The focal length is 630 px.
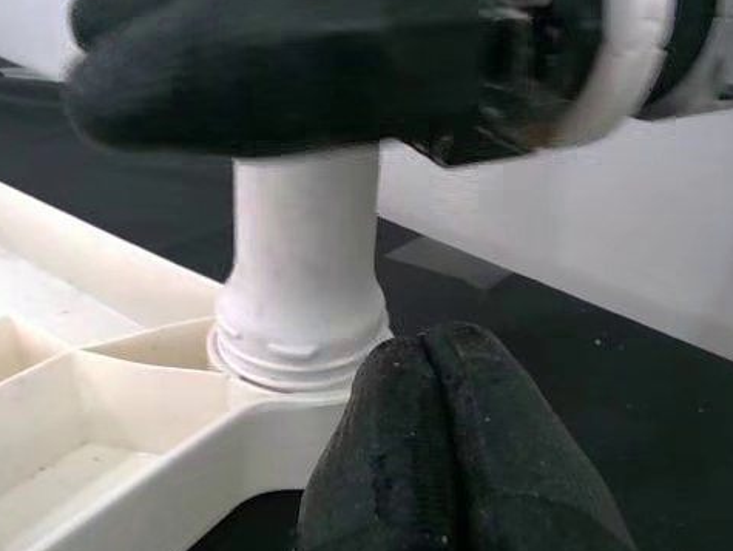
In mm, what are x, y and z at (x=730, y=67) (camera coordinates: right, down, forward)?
(84, -48, 145)

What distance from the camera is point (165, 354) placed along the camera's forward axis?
0.230m

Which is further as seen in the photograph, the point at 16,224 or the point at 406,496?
the point at 16,224

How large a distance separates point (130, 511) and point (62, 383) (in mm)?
71

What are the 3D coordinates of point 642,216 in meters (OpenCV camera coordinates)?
(0.159, -0.034, 0.360)

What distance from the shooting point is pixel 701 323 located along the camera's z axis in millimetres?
358

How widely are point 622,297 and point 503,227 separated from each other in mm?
87

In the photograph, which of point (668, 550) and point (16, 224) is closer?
point (668, 550)

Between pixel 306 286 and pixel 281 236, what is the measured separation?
1.7 centimetres

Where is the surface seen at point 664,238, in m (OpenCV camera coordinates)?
(0.170, -0.021, 0.357)

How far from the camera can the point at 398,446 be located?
6.5 centimetres

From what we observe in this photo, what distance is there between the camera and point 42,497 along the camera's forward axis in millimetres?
197

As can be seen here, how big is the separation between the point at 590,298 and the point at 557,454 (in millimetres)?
354

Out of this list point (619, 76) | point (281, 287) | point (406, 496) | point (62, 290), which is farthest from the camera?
point (62, 290)

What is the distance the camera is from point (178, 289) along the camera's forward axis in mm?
259

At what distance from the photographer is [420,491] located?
6.0 cm

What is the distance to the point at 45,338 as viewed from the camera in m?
0.224

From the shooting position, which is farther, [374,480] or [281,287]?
[281,287]

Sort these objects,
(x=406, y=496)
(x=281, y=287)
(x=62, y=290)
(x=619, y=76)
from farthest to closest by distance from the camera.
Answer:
(x=62, y=290) → (x=281, y=287) → (x=619, y=76) → (x=406, y=496)

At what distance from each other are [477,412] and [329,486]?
18mm

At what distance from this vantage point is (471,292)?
0.360 meters

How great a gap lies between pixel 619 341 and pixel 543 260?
0.317 feet

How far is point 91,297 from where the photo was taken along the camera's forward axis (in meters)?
0.302
